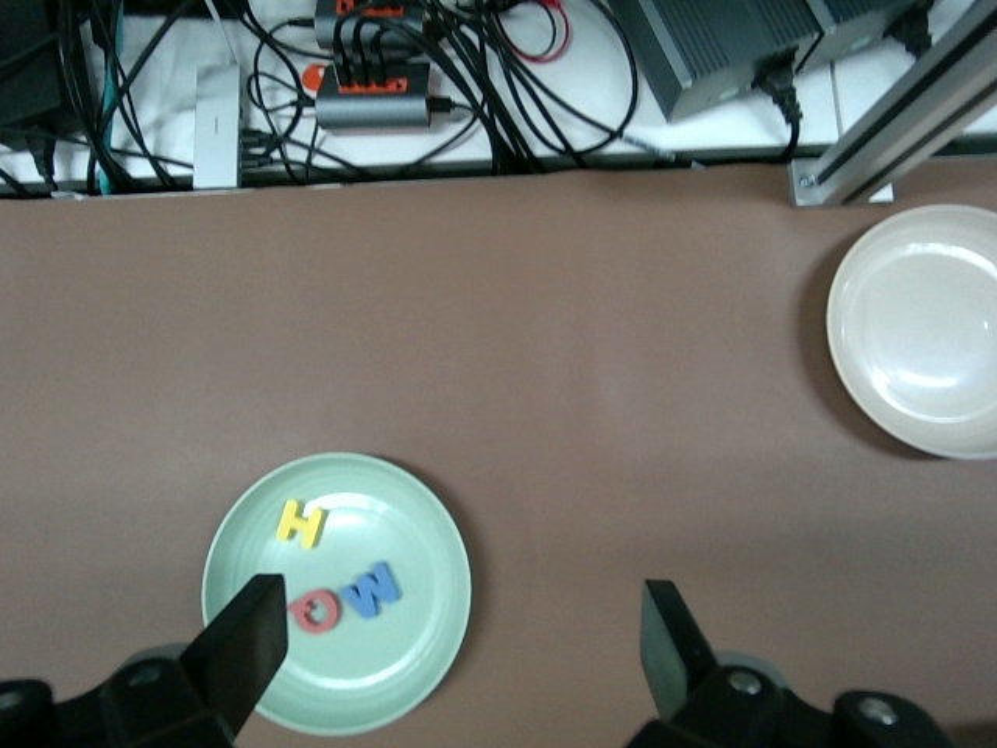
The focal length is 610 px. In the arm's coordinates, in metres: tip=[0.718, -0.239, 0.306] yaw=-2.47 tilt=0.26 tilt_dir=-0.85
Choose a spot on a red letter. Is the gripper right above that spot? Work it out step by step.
Red letter: at (315, 613)
Where the gripper would land: (498, 528)
Gap right in the picture ≈ -0.141 m
Gap up in the picture ≈ -0.060 m
Picture right, in the arm's axes = (cos(yaw), sin(yaw)) = (cos(-2.47), sin(-2.47)) = (-0.783, -0.622)
Picture up, in the arm's axes = (-sin(yaw), cos(yaw)) = (0.622, -0.783)
Move = gap right × picture right + gap up × picture up = -0.141 × (-0.783, -0.622) + (-0.060) × (0.622, -0.783) = (0.073, 0.135) m
Goal = tip + move = (0.718, -0.239) + (0.073, 0.135) = (0.791, -0.104) m
Distance to move = √(0.073² + 0.135²) = 0.153 m
Lined up (within 0.02 m)? 0.153 ≥ 0.02, so no
